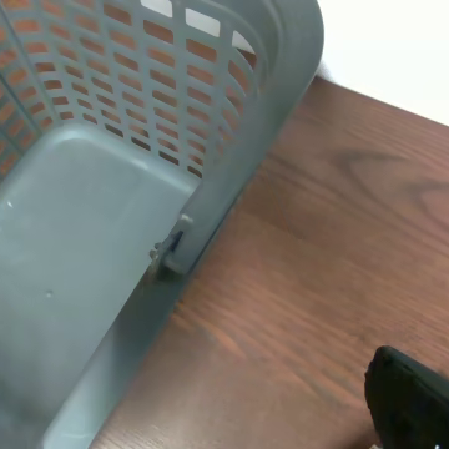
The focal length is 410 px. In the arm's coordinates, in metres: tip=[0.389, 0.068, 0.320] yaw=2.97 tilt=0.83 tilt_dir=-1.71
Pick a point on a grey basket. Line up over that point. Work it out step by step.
Grey basket: pixel (67, 120)
Going straight down, the gripper lands at: (194, 378)
Offset right in the picture: about -0.144 m
Offset up in the picture: about 0.272 m
Picture right, in the arm's axes = (cos(yaw), sin(yaw)) = (cos(2.97), sin(2.97)) = (-0.985, 0.171)
Picture up, in the arm's axes = (-sin(yaw), cos(yaw)) = (-0.171, -0.985)
Move = offset right * picture right + offset up * picture up = -0.144 * (-0.985, 0.171) + 0.272 * (-0.171, -0.985) = (0.095, -0.293) m
Target = tip + move = (0.389, 0.068) + (0.095, -0.293) = (0.484, -0.225) m
Distance to move = sqrt(0.095^2 + (-0.293)^2) = 0.308 m
Lined up before the move (within 0.02 m)? 0.308 >= 0.02, so no
